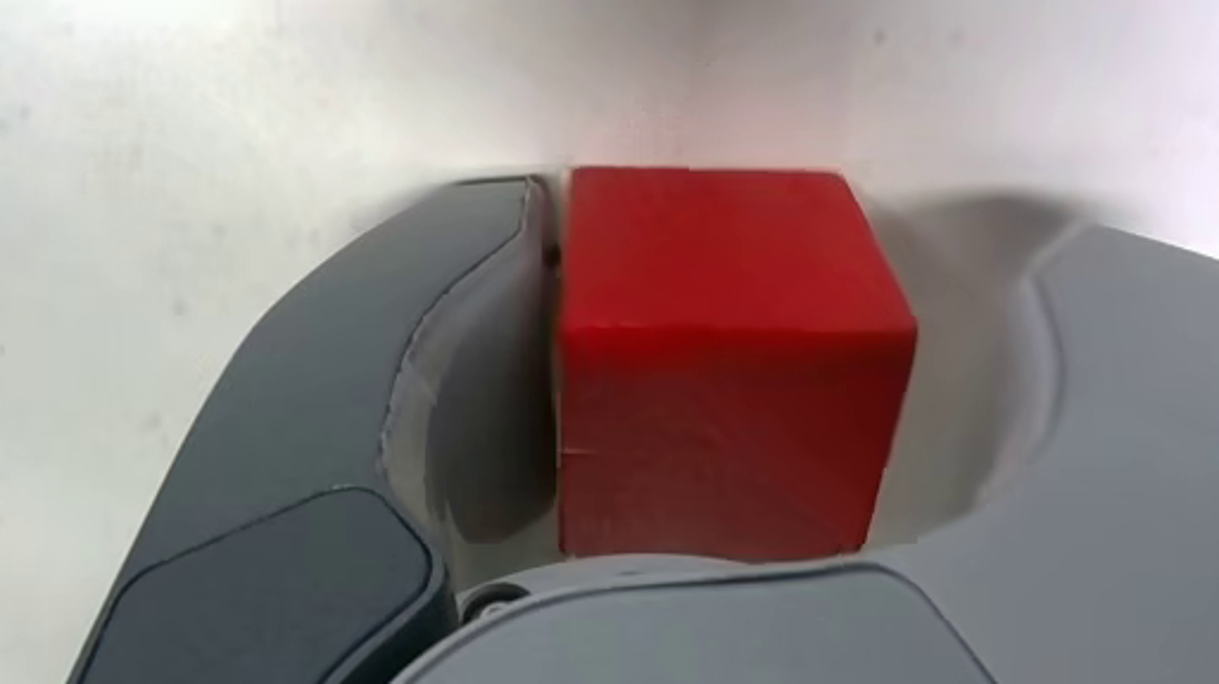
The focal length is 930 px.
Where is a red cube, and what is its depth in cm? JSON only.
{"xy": [728, 352], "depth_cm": 10.3}
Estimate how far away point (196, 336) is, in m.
0.16
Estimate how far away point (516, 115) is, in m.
0.13
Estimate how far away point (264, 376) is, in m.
0.09
